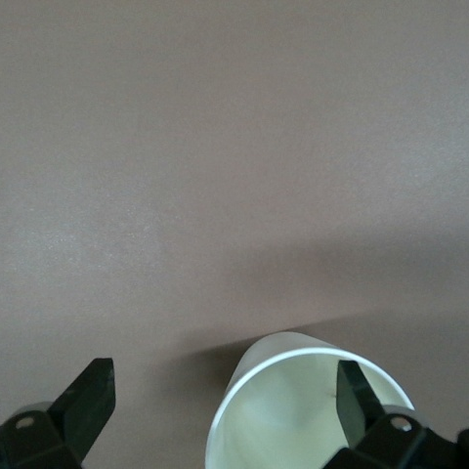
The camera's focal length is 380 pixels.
How far left/right, up/down and in/out from the fingertips is the cup, in mm? A rough figure will do. 25mm to the right, 40mm down and 38mm forward
